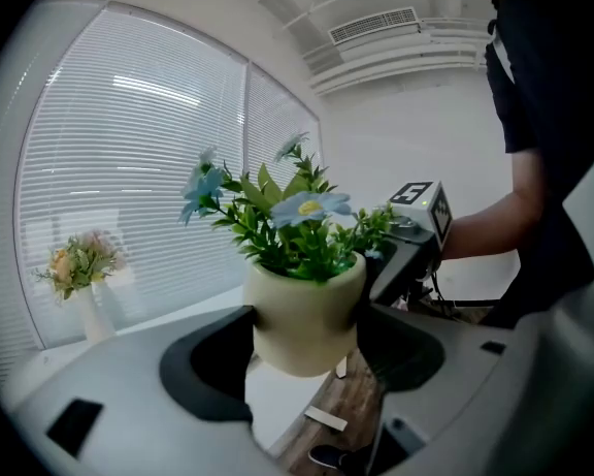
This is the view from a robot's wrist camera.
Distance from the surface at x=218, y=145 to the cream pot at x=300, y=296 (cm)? 90.1 cm
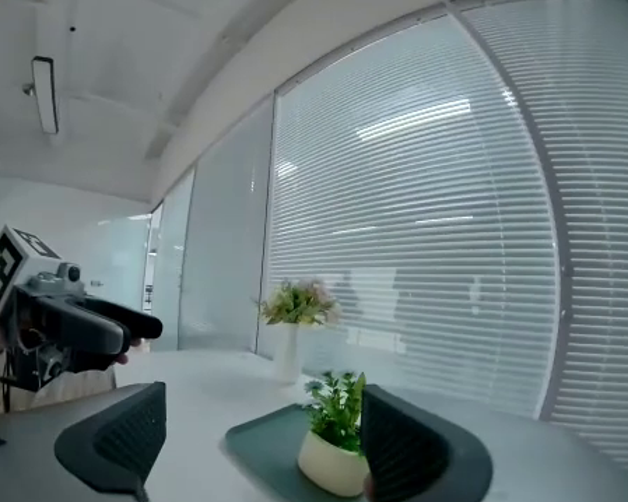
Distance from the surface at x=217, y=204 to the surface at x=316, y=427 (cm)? 140.5 cm
